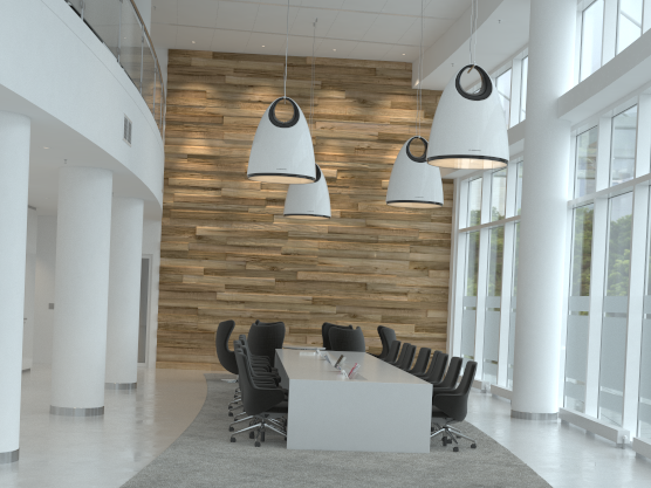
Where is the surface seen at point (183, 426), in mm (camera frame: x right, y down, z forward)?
(-1693, 2173, 12256)

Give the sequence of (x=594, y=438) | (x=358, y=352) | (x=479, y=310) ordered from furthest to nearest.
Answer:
(x=479, y=310) > (x=358, y=352) > (x=594, y=438)

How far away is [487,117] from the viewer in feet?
35.4

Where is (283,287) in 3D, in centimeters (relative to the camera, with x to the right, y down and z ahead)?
(-88, 93, 2203)

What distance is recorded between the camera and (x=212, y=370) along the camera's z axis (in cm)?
2185

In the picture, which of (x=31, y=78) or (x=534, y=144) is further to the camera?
(x=534, y=144)

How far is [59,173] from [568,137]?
706cm

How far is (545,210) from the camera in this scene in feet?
48.4

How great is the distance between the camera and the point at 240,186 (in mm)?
22068

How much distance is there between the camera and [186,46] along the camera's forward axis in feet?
71.8

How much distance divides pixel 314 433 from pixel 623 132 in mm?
6013

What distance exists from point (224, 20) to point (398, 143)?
471cm

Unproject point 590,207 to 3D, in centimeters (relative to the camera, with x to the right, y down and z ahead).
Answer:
(378, -51, 1480)

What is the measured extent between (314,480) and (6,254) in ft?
11.0

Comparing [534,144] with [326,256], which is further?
[326,256]

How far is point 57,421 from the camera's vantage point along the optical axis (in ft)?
40.1

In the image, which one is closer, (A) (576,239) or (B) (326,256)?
(A) (576,239)

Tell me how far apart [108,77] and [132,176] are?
2453 mm

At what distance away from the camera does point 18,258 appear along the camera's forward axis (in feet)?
30.5

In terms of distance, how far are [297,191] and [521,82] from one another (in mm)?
4476

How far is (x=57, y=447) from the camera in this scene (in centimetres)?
1021

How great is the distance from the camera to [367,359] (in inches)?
590

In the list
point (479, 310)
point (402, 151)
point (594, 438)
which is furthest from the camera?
point (479, 310)
